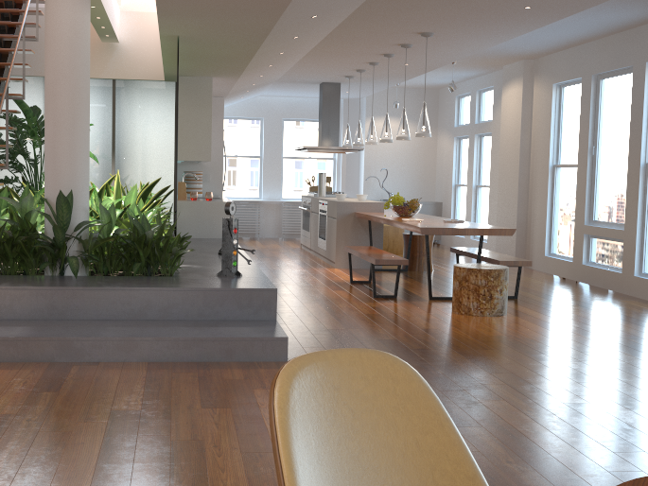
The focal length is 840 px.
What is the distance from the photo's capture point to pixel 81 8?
5971 mm

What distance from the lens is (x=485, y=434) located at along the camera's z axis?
3.83m

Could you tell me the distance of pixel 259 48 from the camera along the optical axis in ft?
24.6

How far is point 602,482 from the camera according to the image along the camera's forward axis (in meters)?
3.28

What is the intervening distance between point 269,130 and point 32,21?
5743mm

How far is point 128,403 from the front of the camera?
4.10 m

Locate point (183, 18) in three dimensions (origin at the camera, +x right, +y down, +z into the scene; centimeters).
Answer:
(-103, -164, 606)

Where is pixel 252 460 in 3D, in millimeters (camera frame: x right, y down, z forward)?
(-288, 872, 3347)

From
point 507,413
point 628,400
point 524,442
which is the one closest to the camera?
point 524,442

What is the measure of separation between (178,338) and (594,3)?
13.7 feet

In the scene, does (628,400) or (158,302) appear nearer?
(628,400)

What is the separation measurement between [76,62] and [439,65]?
18.2 ft

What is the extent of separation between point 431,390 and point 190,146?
26.6 feet

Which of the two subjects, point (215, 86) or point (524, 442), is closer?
point (524, 442)

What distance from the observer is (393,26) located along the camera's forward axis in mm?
7779

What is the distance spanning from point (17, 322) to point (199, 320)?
3.87ft

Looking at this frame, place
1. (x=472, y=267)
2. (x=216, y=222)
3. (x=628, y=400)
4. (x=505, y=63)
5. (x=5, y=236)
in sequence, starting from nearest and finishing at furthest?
(x=628, y=400) → (x=5, y=236) → (x=472, y=267) → (x=216, y=222) → (x=505, y=63)

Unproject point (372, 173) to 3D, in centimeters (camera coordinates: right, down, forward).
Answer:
(84, -122, 1484)

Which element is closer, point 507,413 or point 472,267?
point 507,413

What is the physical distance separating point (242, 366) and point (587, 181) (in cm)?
598

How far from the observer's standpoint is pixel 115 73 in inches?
398

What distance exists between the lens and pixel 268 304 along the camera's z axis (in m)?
5.71

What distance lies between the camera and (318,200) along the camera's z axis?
38.4 ft
